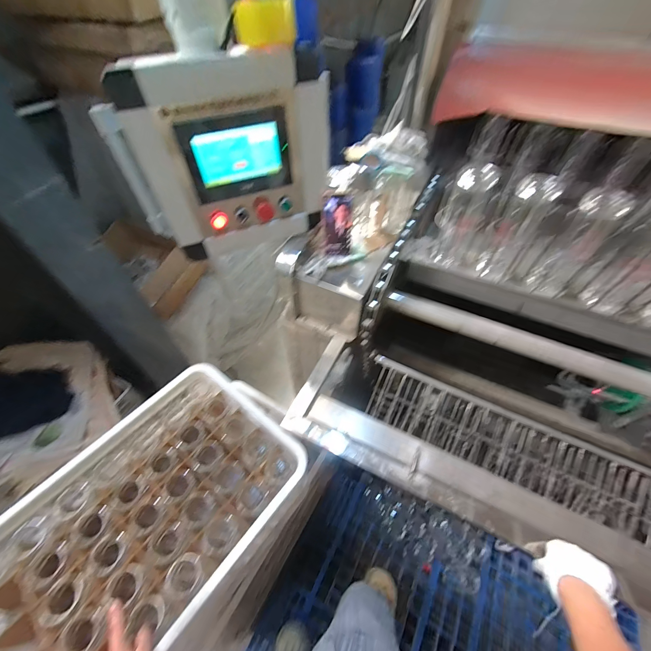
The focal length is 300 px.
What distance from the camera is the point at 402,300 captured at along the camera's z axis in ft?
2.813

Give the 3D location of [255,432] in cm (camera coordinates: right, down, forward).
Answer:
(-17.7, 27.0, 74.5)

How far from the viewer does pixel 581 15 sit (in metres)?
0.801

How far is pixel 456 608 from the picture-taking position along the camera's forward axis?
1.086 meters

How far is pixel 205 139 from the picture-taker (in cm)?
53.3

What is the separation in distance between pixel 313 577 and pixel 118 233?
190.6cm

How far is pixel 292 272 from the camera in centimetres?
75.3

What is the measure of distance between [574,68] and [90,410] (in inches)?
85.16

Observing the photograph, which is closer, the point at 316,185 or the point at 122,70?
the point at 122,70

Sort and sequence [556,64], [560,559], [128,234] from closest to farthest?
1. [560,559]
2. [556,64]
3. [128,234]

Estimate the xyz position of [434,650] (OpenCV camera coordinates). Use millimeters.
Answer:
(380, 1133, 1030)

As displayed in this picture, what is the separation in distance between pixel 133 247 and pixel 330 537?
1.804 m

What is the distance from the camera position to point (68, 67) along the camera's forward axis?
1.140m

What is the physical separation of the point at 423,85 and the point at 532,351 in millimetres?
869

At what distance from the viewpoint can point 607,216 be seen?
0.533 metres

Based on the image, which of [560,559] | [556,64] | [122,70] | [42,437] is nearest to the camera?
[122,70]

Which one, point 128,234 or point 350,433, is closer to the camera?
point 350,433

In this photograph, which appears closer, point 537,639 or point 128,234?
point 537,639

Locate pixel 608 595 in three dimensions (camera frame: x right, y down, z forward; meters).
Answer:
(0.414, 0.395, 0.431)

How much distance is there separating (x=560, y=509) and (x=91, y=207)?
6.962ft

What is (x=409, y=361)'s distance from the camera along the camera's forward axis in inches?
50.18

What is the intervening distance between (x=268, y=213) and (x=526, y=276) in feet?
2.025

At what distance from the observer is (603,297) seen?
0.631 metres
